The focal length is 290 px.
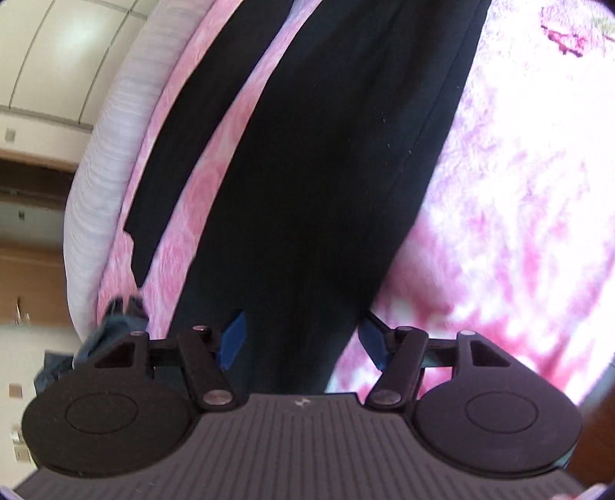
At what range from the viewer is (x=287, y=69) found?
0.232 meters

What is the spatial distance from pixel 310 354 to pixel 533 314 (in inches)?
5.30

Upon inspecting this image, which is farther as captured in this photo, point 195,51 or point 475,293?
point 195,51

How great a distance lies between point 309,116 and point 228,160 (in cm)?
12.3

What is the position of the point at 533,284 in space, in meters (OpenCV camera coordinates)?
(0.102, 0.017, 0.097)

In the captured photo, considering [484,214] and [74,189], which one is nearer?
[484,214]

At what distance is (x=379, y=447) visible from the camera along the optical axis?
4.4 centimetres

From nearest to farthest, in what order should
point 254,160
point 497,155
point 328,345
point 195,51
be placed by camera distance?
1. point 497,155
2. point 328,345
3. point 254,160
4. point 195,51

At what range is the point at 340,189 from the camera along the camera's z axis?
0.568 feet

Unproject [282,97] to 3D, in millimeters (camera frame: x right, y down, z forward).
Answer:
(-19, -132, 230)

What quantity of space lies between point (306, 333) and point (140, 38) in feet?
2.564

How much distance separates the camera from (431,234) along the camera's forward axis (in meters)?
0.136

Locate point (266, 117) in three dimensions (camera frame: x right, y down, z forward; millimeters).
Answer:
(-33, -117, 240)

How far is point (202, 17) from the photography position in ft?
1.664

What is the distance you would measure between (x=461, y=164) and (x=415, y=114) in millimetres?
41

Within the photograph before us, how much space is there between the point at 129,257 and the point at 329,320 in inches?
21.61

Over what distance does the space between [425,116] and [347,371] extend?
0.157 m

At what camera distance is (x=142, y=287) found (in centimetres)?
45.9

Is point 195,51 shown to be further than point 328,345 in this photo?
Yes

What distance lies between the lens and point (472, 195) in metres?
0.123

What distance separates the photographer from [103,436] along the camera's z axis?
3.9cm

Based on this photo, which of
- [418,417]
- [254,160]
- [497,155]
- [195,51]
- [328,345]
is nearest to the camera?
[418,417]

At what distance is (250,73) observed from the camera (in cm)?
29.7
